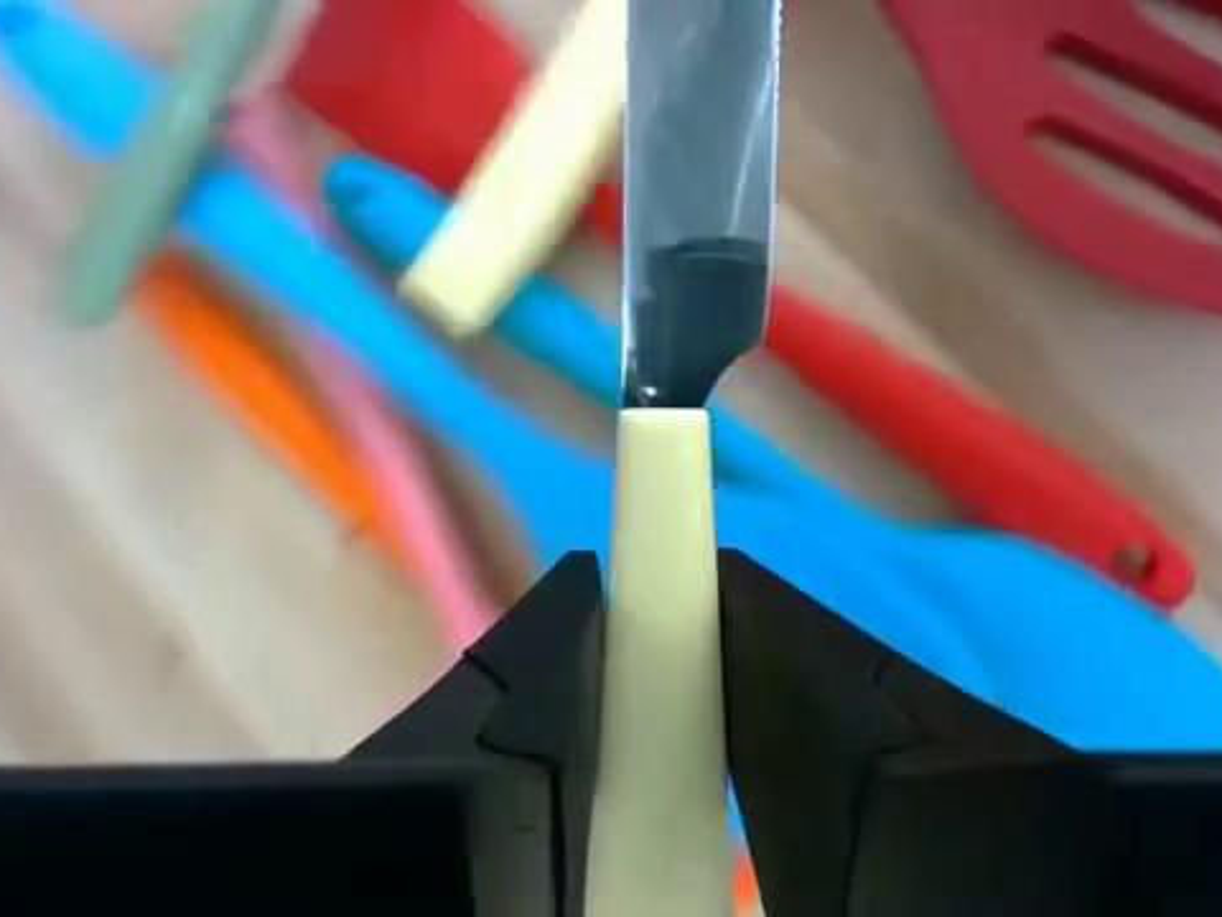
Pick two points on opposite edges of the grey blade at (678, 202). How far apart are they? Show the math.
Actual span ~ 1.7 cm
Edge pixels: (624, 201), (771, 205)
Span in the image = sqrt((771 - 624)**2 + (205 - 201)**2) = 147 px
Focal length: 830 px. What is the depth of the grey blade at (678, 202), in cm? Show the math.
Depth = focal length * actual span / span in the image = 830 * 1.7 / 147 = 9.6 cm
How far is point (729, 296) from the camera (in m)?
0.099
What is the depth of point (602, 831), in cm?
8.7
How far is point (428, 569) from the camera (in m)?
0.178
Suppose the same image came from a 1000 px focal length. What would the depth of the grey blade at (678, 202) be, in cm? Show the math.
Depth = focal length * actual span / span in the image = 1000 * 1.7 / 147 = 11.6 cm
